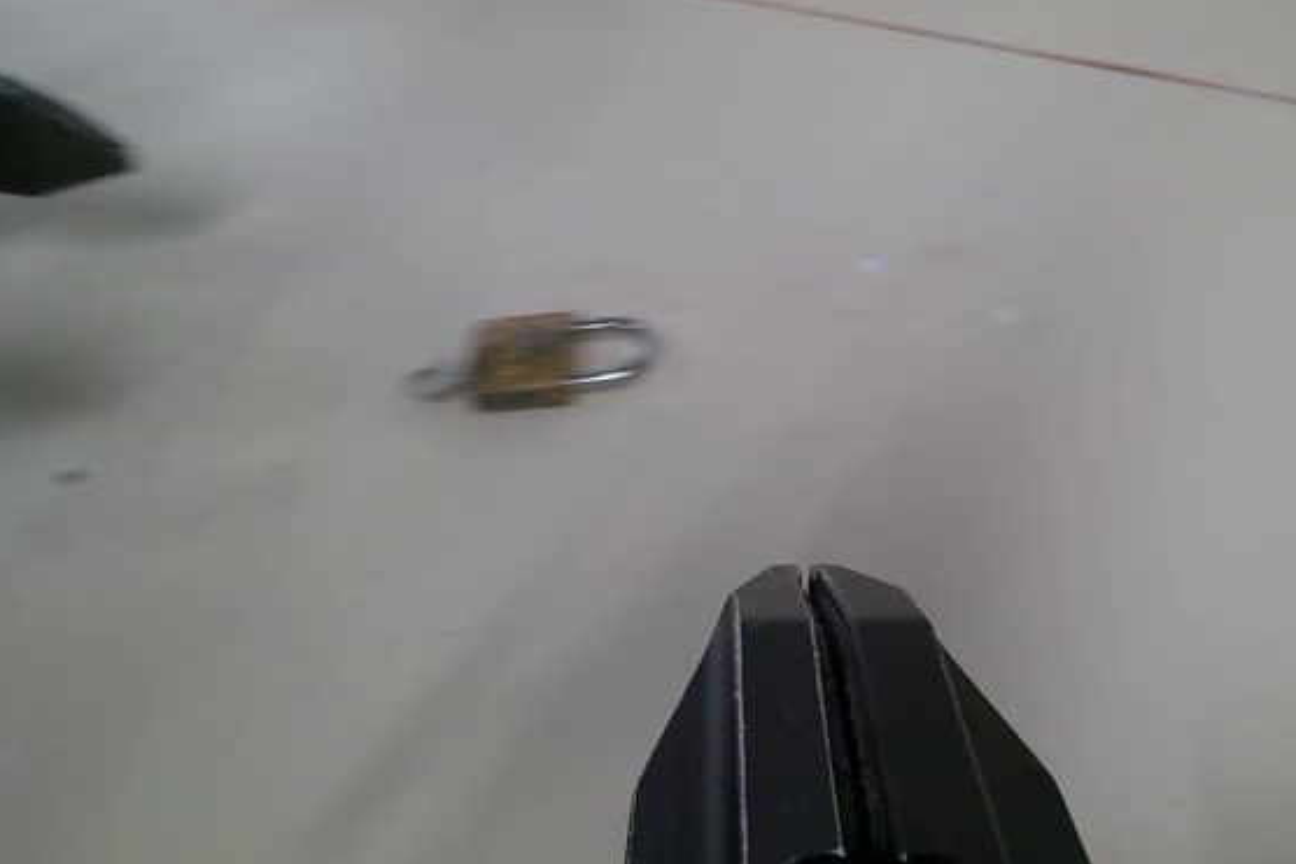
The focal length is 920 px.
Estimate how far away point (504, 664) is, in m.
0.159
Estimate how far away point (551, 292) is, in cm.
21.8
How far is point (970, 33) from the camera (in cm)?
25.8
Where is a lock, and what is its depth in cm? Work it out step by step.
Pixel: (553, 359)
Opposite edges: (415, 373), (656, 349)
Size in pixels = √((656 − 415)² + (373 − 349)²) = 242 px
True size ≈ 5.6 cm
Depth = focal length × true size ÷ size in pixels = 920 × 5.6 ÷ 242 = 21.3 cm
